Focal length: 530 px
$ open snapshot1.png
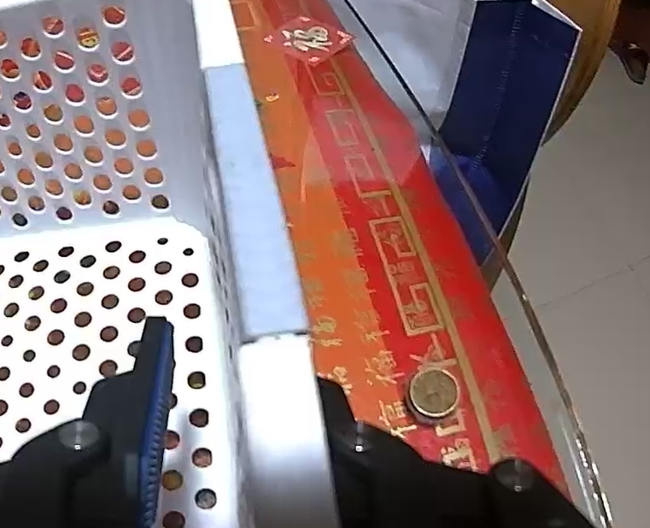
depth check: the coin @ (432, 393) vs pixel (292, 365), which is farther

coin @ (432, 393)

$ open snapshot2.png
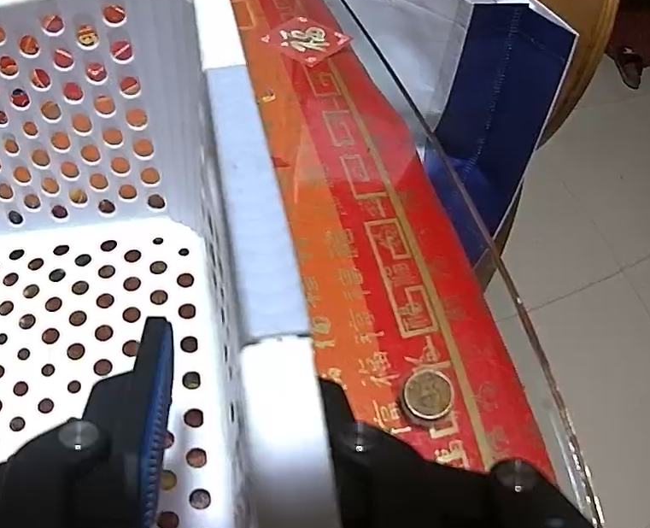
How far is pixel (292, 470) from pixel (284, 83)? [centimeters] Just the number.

28.6

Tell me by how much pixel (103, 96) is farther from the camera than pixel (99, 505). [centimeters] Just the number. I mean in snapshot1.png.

11.1

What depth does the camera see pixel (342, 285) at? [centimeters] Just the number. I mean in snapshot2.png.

23.6

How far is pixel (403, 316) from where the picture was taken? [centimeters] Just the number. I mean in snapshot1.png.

22.8

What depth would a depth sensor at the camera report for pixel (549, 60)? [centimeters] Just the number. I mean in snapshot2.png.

43.8

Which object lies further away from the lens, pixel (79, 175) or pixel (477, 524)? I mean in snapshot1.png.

pixel (79, 175)

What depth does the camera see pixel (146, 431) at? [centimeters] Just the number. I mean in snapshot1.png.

8.4

